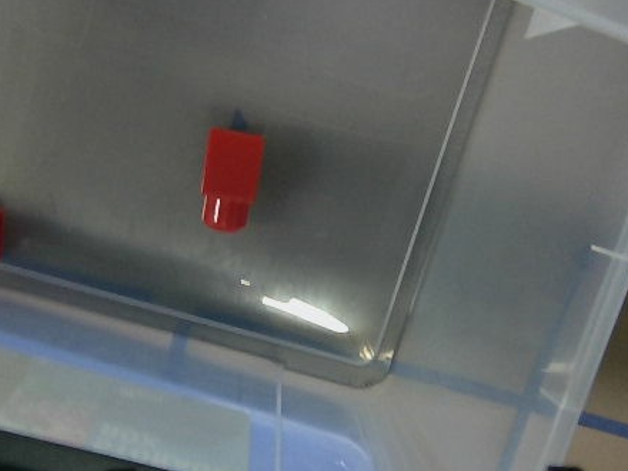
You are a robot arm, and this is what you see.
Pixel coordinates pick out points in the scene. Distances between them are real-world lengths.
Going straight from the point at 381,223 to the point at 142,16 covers 7.5 in.
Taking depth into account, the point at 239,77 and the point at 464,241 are 6.8 in apart.
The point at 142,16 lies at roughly 15.0 in from the camera.
